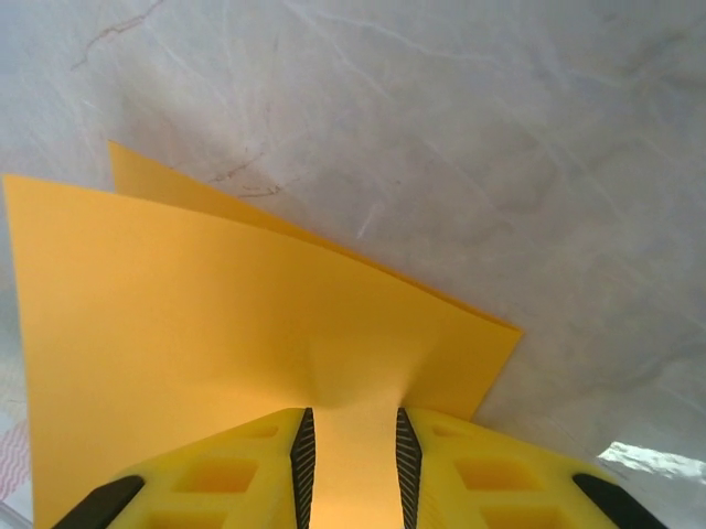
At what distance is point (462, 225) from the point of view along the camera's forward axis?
0.220 ft

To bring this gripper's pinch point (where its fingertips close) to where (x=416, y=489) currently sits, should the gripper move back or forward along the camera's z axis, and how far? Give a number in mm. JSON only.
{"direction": "back", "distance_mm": 25}

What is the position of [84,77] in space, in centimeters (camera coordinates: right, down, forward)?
(-5.6, -4.0, 9.2)

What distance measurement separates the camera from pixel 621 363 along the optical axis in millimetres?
65

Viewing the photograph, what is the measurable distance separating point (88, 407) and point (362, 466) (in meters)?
0.107

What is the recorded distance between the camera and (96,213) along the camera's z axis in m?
0.111

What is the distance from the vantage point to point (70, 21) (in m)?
0.086

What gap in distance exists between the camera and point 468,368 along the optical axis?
0.080 m

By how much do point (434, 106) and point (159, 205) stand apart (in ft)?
0.224

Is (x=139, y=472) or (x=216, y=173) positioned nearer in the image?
(x=139, y=472)

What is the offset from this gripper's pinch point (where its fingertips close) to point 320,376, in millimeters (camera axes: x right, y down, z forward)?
(-8, -10, 7)

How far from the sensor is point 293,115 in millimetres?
72

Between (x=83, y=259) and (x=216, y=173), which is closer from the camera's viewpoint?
(x=216, y=173)

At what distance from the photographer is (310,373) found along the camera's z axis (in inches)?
3.95

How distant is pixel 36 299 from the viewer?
5.47 inches

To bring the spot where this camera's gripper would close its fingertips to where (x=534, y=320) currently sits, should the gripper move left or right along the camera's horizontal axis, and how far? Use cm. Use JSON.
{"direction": "right", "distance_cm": 2.8}

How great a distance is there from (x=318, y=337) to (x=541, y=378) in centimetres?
4.5

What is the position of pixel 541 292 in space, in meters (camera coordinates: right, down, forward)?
(0.030, 0.004, 0.066)

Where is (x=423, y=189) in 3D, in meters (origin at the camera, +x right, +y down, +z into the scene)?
(0.012, -0.012, 0.067)

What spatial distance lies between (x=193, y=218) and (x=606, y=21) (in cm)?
8.1

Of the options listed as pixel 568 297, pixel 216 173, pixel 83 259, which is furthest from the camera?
pixel 83 259

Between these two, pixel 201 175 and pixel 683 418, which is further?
pixel 201 175

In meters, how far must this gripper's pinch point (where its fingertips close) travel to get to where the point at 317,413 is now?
0.016

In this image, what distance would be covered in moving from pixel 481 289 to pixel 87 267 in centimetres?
10.7

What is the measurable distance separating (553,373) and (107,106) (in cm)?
10.3

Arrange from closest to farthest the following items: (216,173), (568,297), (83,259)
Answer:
(568,297) → (216,173) → (83,259)

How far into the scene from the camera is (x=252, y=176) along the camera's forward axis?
0.083 meters
